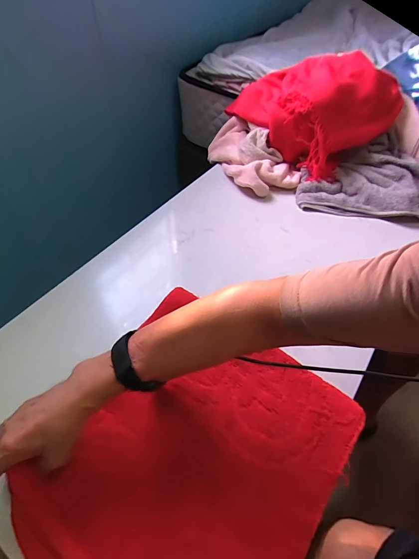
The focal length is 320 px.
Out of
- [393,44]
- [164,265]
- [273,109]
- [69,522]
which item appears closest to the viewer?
[69,522]

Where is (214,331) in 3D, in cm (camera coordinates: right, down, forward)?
(0.5, 5.1, 31.1)

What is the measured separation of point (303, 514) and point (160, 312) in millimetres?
316

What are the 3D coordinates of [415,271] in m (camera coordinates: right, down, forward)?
(0.152, -0.006, 0.232)

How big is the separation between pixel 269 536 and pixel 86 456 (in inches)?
8.72

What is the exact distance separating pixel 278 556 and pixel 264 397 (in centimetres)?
16.1

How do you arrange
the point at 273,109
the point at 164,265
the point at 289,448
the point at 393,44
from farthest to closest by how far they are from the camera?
the point at 164,265 > the point at 393,44 > the point at 273,109 > the point at 289,448

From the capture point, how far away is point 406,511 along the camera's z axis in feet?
2.282

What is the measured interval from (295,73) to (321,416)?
0.670 meters

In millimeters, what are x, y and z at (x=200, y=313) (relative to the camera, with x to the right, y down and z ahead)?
(-9, 34, 318)

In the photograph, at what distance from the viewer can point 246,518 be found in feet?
1.127

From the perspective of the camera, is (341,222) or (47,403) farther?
(341,222)

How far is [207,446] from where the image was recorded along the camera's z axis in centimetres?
38.4

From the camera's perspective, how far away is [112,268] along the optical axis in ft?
5.221

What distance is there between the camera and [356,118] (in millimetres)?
659

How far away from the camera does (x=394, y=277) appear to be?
0.240m

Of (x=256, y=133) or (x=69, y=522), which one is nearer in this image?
(x=69, y=522)

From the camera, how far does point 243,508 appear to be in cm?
34.9

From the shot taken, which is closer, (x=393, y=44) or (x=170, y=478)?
(x=170, y=478)

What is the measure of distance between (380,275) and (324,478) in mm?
264

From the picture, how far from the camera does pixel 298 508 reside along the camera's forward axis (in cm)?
35.1

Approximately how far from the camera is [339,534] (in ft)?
1.094

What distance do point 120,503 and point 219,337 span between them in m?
0.215
